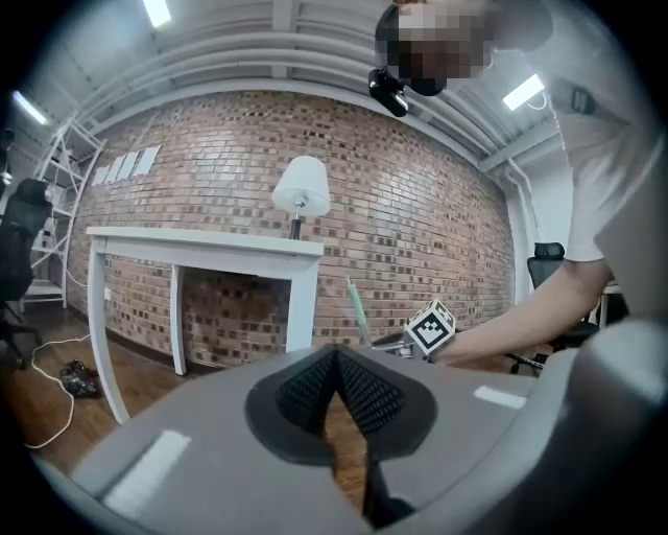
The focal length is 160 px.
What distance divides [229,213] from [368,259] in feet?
3.04

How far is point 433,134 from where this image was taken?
1.36 metres

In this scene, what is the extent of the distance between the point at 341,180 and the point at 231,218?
30.09 inches

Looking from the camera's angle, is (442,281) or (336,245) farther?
(442,281)

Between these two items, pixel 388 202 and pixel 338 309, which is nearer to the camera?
pixel 338 309

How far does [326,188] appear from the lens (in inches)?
20.02

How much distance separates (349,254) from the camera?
982 mm

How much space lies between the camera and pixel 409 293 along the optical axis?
1065mm

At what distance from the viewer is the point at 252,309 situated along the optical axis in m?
0.83

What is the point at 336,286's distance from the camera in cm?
95.0

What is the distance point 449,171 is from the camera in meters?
1.32

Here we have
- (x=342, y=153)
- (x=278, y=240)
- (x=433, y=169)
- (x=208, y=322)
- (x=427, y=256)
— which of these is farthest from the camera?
(x=433, y=169)

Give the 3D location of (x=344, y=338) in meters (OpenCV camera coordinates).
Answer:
(0.074, 0.449, 0.937)

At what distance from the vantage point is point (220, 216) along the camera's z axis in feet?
2.69

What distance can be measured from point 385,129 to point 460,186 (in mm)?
1017

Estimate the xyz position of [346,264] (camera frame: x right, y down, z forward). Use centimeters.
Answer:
(7.9, -1.0, 97.3)

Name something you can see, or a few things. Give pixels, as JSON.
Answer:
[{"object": "green grip", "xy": [357, 308]}]

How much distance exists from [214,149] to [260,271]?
1231 millimetres
